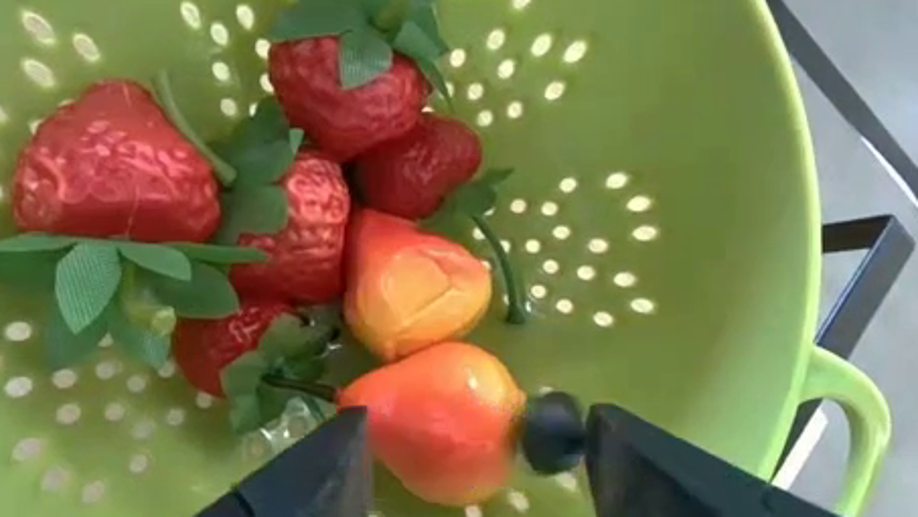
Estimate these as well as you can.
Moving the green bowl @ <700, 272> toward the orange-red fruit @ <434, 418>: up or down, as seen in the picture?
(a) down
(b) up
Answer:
(a)
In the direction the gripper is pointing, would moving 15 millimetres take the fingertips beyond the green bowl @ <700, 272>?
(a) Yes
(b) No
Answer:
(b)
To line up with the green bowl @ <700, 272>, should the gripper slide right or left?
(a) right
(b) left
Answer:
(a)
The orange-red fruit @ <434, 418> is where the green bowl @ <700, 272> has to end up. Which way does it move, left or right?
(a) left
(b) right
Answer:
(a)
